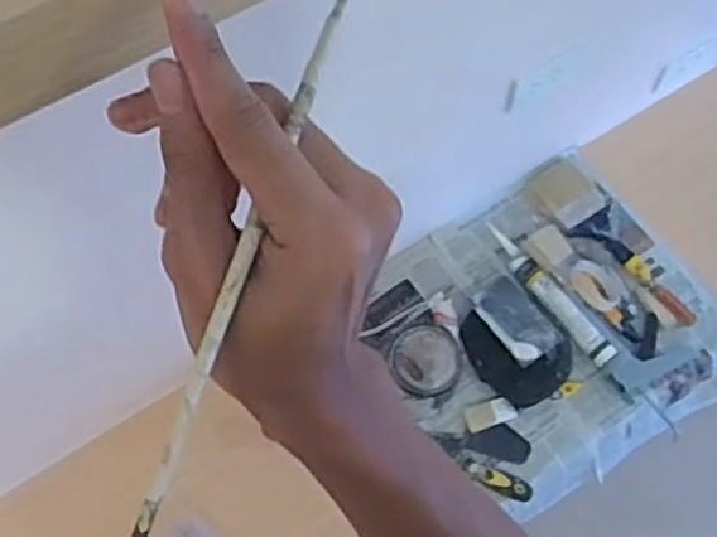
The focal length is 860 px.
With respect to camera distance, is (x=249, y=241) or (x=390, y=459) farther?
(x=390, y=459)

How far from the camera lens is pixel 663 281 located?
1340mm

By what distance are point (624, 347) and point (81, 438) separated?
2.700 ft

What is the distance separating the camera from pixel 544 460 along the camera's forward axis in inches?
49.32

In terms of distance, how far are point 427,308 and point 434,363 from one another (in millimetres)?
171

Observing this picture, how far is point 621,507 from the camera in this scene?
1922 mm

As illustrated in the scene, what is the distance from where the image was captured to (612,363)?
1.247 m

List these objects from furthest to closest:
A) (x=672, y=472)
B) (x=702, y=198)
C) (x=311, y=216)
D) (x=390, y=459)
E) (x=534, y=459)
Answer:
1. (x=672, y=472)
2. (x=702, y=198)
3. (x=534, y=459)
4. (x=390, y=459)
5. (x=311, y=216)

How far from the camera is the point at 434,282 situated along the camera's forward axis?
4.371ft

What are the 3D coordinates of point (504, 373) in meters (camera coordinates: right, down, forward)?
(0.216, 0.156, 1.260)

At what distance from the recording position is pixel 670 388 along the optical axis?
4.167 feet

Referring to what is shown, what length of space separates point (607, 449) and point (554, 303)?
231 mm

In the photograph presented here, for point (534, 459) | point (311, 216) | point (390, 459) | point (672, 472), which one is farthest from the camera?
point (672, 472)

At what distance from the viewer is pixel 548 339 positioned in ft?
4.104

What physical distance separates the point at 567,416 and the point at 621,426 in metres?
0.085

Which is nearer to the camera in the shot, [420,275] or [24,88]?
[24,88]

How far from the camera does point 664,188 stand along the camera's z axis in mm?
1758

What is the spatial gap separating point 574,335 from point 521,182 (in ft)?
0.891

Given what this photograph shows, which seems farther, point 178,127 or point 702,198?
point 702,198

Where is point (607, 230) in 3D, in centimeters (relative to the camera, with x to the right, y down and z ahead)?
(39.8, -6.2, 135.3)

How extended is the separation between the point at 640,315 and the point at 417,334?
1.234ft

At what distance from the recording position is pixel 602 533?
6.323ft

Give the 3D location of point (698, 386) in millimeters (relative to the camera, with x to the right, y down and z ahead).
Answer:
(521, 181, 1291)
